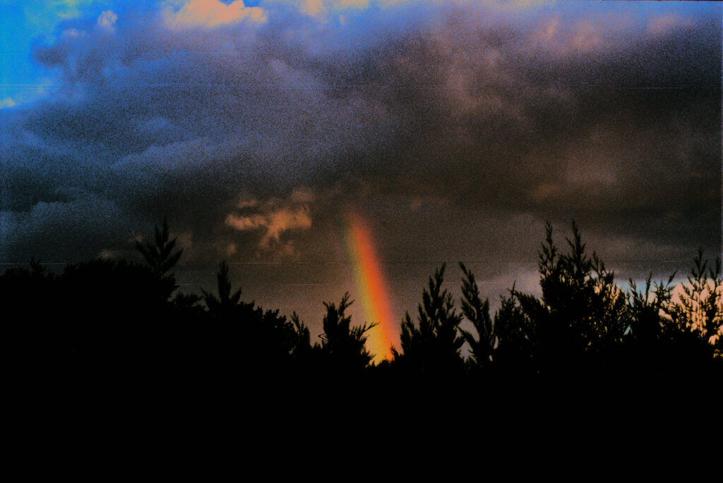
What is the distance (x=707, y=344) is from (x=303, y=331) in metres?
9.23

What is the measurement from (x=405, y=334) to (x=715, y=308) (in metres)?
10.1

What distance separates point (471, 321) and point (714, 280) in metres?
9.81

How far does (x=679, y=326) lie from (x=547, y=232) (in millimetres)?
4537

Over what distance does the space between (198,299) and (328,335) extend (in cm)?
231

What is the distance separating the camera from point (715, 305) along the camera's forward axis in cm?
1159

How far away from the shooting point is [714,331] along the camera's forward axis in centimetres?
1127

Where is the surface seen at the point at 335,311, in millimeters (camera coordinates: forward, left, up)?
(7051, 447, -1180)

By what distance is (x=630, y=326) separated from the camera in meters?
9.09

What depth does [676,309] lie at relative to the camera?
12031mm

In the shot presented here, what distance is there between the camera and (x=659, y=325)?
8.45 m

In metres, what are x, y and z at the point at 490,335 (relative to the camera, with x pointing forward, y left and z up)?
(6.79, -2.09, -1.54)

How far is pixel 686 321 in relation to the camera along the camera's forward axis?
11812 mm

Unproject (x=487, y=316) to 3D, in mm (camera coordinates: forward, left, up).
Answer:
(6934, -2091, -1242)

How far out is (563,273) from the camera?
31.6 feet

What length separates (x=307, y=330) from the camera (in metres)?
7.36

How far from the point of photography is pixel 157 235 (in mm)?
4859
